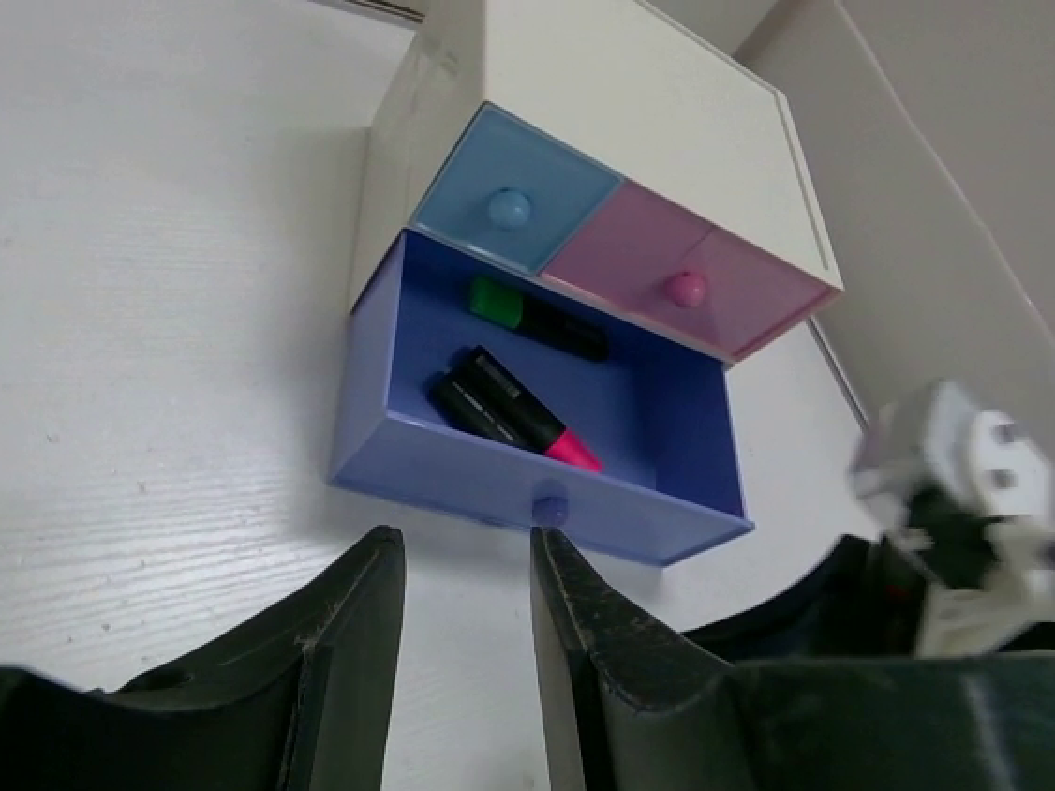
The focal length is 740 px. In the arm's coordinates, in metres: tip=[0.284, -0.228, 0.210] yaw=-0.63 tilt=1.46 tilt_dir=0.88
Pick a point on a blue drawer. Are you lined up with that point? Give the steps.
Blue drawer: pixel (512, 195)
Spot straight below the gripper: (231, 726)
Error right in the picture ≈ 0.057 m
Error up in the picture ≈ 0.219 m
Picture right, in the arm's axes = (cos(yaw), sin(yaw)) = (cos(-0.63), sin(-0.63)) = (0.808, -0.589)
Picture up, in the arm's axes = (-sin(yaw), cos(yaw)) = (0.589, 0.808)
Move = error right × picture right + error up × picture up = 0.057 × (0.808, -0.589) + 0.219 × (0.589, 0.808) = (0.175, 0.143) m
New position = tip + move = (0.284, -0.228) + (0.175, 0.143) = (0.459, -0.085) m
Distance to move = √(0.175² + 0.143²) = 0.226 m
Lined up (within 0.02 m)? 0.226 ≥ 0.02, so no
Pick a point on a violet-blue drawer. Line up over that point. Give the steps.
Violet-blue drawer: pixel (649, 411)
Spot straight below the gripper: (231, 726)
Error right in the picture ≈ 0.241 m
Error up in the picture ≈ 0.235 m
Picture right, in the arm's axes = (cos(yaw), sin(yaw)) = (cos(-0.63), sin(-0.63)) = (0.808, -0.589)
Picture up, in the arm's axes = (-sin(yaw), cos(yaw)) = (0.589, 0.808)
Move = error right × picture right + error up × picture up = 0.241 × (0.808, -0.589) + 0.235 × (0.589, 0.808) = (0.333, 0.048) m
New position = tip + move = (0.284, -0.228) + (0.333, 0.048) = (0.617, -0.180) m
Distance to move = √(0.333² + 0.048²) = 0.336 m
Lined up before the move (within 0.02 m)? 0.336 ≥ 0.02, so no
